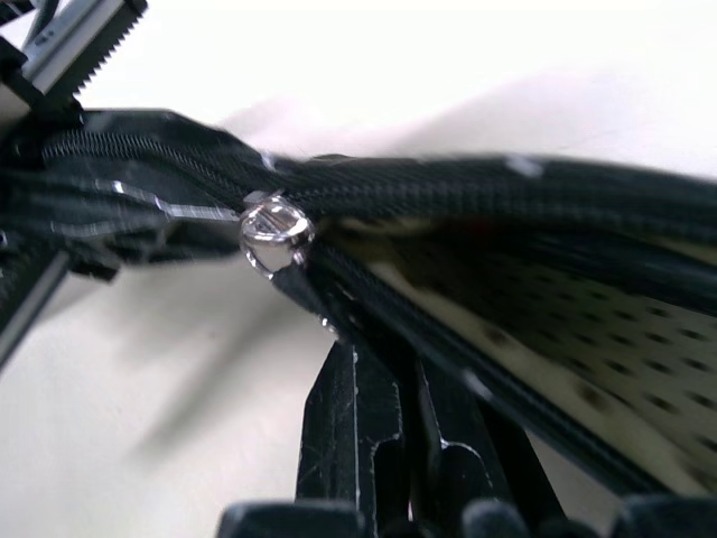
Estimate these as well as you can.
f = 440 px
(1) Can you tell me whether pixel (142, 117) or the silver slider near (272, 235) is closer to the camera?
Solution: the silver slider near (272, 235)
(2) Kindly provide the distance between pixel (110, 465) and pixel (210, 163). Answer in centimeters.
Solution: about 12.9 centimeters
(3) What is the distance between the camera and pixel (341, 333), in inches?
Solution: about 2.6 inches
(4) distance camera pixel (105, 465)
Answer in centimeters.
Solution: about 15.1 centimeters
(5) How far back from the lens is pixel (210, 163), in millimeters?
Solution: about 74 millimeters
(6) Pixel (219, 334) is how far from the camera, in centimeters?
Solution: about 16.5 centimeters
